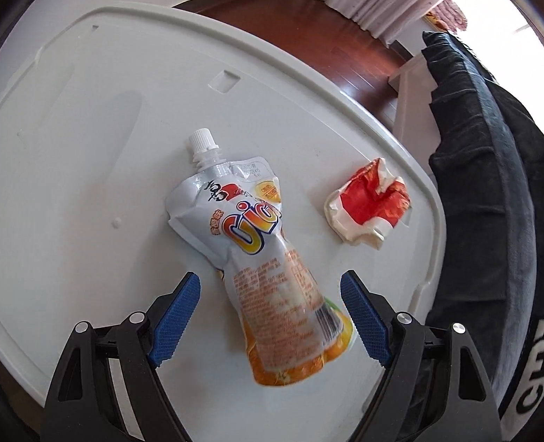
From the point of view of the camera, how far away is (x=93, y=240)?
0.350ft

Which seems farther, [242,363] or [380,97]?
[380,97]

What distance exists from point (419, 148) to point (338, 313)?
1.806 feet

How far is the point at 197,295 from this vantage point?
0.356ft

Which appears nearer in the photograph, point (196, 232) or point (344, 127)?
point (196, 232)

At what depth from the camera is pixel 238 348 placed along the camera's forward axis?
0.13m

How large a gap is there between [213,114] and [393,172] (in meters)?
0.19

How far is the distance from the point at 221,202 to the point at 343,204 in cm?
9.3

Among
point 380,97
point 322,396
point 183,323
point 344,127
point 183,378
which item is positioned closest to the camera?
point 183,323

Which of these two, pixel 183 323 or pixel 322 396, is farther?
pixel 322 396

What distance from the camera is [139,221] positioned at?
0.12 metres

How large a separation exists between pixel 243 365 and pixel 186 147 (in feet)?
0.53

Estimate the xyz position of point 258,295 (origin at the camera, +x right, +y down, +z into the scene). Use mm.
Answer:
(-7, 37, 102)

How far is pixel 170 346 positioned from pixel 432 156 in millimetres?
452

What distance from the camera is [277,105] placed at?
16.8 centimetres

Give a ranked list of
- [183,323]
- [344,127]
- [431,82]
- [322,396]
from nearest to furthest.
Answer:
[183,323]
[322,396]
[344,127]
[431,82]

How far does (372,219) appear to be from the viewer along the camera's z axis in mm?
134

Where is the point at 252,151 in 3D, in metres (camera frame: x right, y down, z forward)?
(-0.014, -0.051, 0.154)

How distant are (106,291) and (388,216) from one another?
0.652 ft

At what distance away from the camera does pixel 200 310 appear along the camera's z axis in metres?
0.13

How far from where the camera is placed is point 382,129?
0.668 ft

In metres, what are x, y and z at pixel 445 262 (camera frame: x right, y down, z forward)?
(0.234, 0.056, 0.216)

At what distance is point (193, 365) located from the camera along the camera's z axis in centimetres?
11.7
